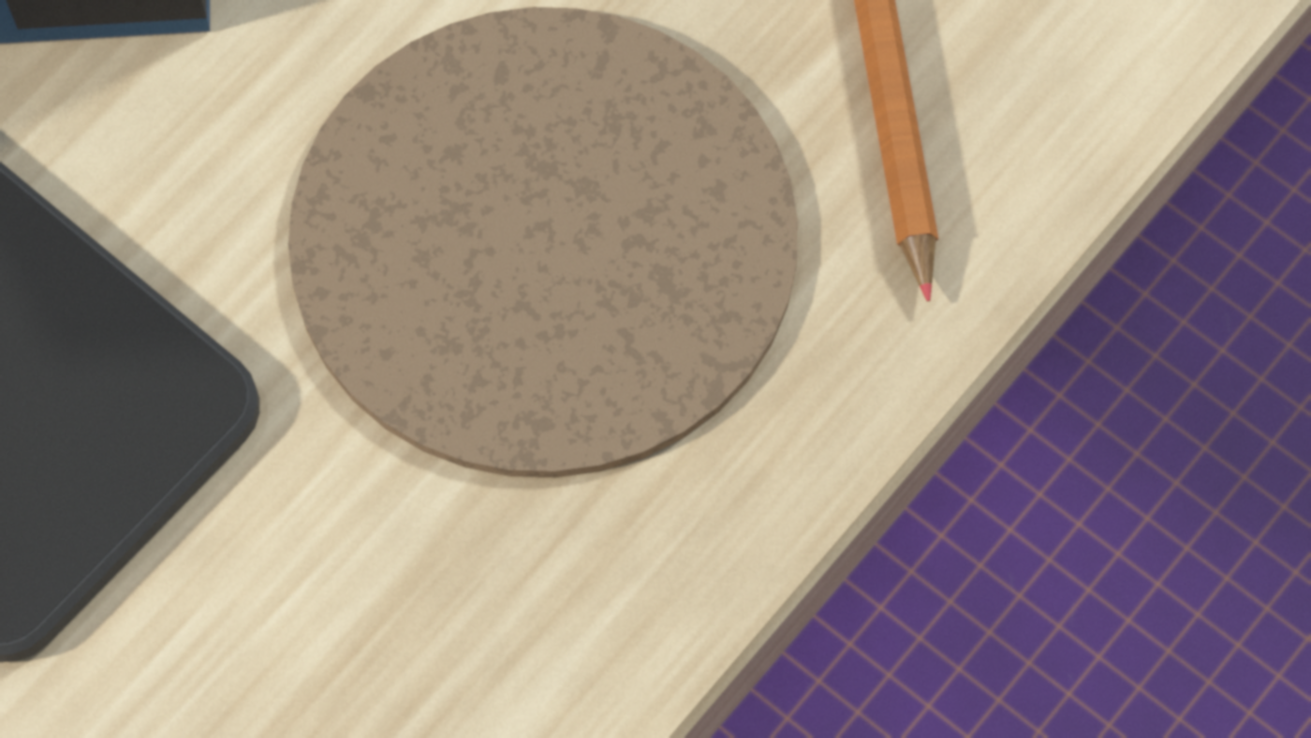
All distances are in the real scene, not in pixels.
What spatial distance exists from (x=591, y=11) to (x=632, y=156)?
0.116 ft

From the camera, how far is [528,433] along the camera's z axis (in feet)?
1.964

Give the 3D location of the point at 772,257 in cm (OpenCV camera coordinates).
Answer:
(2.4, -2.3, 61.3)

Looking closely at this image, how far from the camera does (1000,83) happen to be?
633 millimetres

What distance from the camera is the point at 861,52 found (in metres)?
0.635

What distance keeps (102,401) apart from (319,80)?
3.39 inches

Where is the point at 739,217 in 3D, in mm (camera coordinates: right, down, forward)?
(17, -31, 616)

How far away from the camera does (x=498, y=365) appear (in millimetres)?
604

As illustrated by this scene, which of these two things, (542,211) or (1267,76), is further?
(1267,76)

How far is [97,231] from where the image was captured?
619mm

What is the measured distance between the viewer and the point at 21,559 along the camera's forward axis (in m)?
0.584

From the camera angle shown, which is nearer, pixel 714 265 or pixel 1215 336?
pixel 714 265

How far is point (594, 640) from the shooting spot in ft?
1.925

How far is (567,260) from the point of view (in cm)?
61.3

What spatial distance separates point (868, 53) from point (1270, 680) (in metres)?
0.897

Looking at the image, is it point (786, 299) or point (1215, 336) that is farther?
point (1215, 336)

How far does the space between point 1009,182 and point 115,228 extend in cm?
18.6
